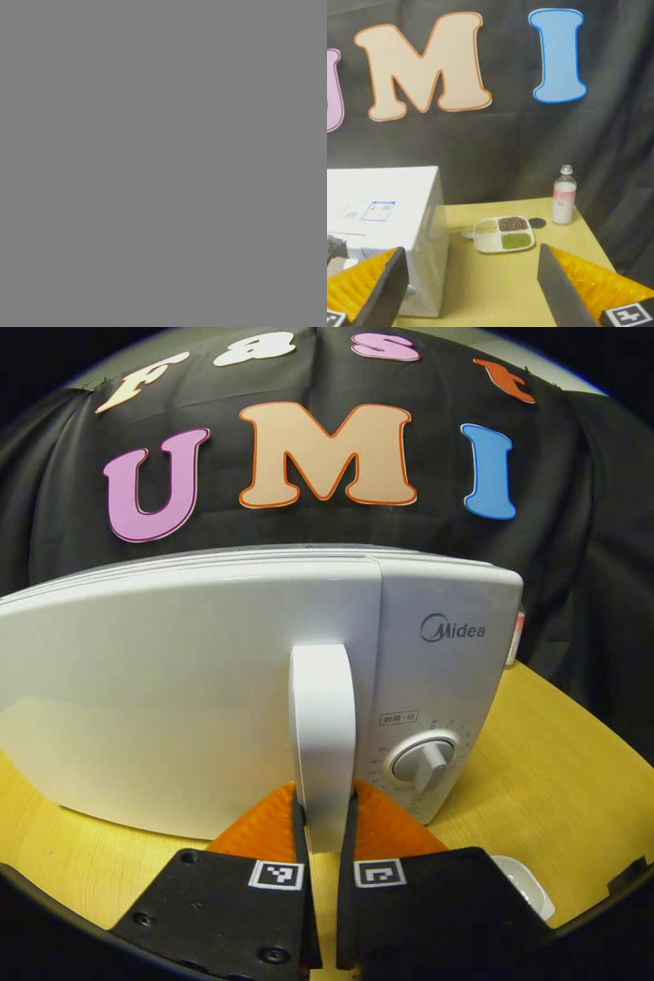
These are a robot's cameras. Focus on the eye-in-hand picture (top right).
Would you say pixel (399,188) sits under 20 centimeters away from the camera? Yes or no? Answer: no
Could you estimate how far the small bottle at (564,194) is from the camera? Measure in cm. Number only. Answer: 67.5
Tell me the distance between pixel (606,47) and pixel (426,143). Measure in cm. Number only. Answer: 62.4
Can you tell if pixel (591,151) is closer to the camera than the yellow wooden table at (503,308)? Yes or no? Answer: no
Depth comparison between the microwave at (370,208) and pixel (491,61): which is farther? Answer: pixel (491,61)
